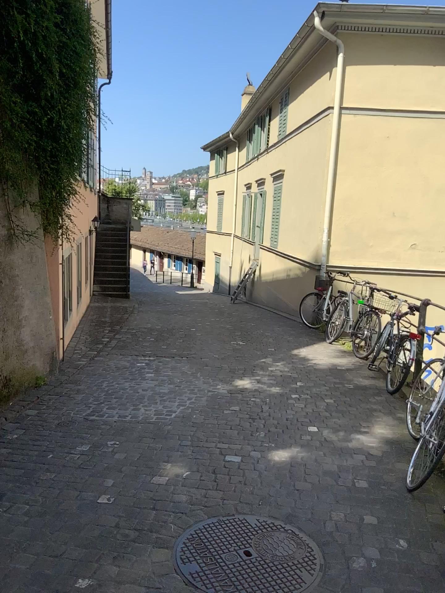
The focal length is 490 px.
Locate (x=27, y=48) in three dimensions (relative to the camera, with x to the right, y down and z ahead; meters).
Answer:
(-1.72, -2.17, 4.34)

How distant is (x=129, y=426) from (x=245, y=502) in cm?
145

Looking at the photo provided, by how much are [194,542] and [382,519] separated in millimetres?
1042

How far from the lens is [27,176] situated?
4.52m

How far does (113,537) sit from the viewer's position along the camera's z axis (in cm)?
245

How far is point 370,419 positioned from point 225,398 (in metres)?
1.38

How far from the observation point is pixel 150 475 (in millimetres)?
3137

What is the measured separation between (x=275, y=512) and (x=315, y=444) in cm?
104

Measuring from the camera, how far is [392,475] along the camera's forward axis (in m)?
3.23

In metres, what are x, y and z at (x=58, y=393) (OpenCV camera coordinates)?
(-1.59, 0.95, 4.75)

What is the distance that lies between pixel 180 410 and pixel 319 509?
1901mm

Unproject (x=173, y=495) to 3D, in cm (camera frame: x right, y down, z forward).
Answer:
(-29, 117, 288)

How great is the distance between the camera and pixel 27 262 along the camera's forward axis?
4.86m

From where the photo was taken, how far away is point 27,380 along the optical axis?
4.76 metres

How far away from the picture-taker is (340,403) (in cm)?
475

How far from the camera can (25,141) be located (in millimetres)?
4543

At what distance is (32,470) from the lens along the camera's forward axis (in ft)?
10.4

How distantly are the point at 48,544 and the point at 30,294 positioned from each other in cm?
301
